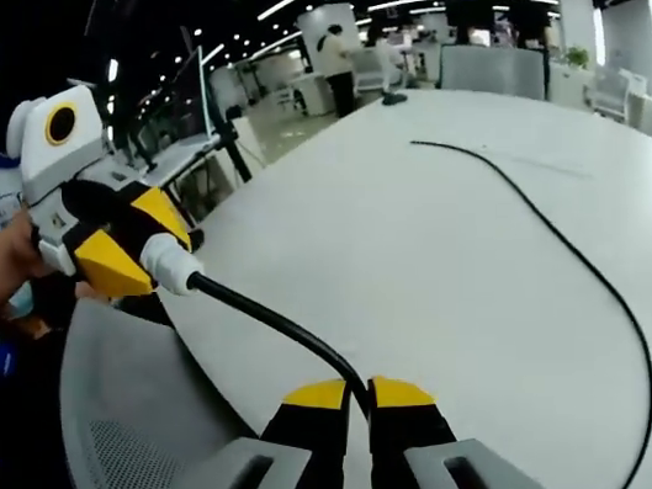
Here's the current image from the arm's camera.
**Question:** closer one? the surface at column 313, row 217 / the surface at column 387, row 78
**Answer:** the surface at column 313, row 217

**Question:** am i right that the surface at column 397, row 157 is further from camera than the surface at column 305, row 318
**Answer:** yes

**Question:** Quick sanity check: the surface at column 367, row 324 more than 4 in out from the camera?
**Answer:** yes

